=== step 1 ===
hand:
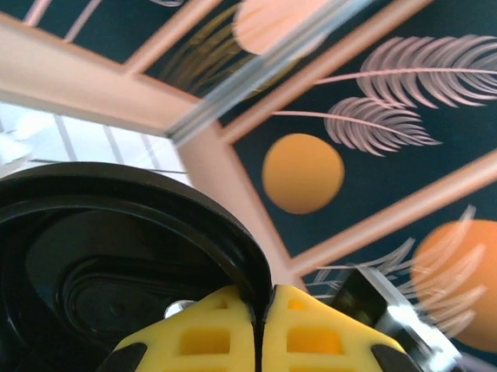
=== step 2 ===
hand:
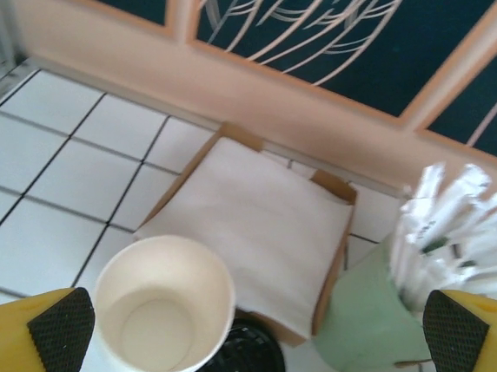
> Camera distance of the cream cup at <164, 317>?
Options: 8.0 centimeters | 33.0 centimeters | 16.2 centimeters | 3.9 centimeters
33.0 centimeters
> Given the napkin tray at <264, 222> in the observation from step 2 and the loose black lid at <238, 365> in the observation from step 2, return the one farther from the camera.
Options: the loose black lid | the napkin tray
the napkin tray
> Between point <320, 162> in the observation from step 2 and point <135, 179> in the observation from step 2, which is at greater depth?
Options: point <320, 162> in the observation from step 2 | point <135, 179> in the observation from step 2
point <320, 162> in the observation from step 2
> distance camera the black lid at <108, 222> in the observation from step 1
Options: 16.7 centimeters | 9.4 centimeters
9.4 centimeters
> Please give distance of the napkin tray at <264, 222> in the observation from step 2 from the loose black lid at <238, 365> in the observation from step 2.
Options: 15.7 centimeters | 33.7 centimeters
15.7 centimeters
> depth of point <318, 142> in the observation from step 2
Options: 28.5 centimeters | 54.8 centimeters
54.8 centimeters
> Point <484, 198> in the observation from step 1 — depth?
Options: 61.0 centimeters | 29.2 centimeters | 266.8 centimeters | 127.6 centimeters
61.0 centimeters
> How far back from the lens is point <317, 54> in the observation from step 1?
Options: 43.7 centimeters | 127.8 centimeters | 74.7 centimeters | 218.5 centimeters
74.7 centimeters
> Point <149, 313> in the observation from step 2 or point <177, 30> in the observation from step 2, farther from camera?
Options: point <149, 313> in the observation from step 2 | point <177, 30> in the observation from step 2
point <177, 30> in the observation from step 2
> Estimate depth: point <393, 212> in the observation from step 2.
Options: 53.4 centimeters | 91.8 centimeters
53.4 centimeters
